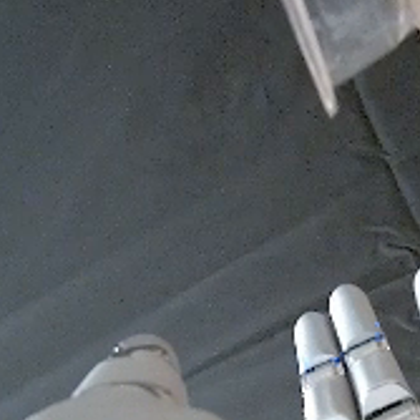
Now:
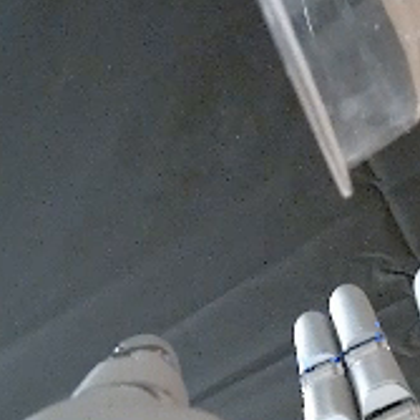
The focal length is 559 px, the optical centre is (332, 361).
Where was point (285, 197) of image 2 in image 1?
[293, 169]
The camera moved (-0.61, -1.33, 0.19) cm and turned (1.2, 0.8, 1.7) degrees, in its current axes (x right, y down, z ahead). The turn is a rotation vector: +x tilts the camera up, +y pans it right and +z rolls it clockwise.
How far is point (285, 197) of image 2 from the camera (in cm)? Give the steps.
Match in image 1: (293, 169)
Lens distortion: small, but non-square pixels can throw off triangulation
Depth ≈ 62.0 cm
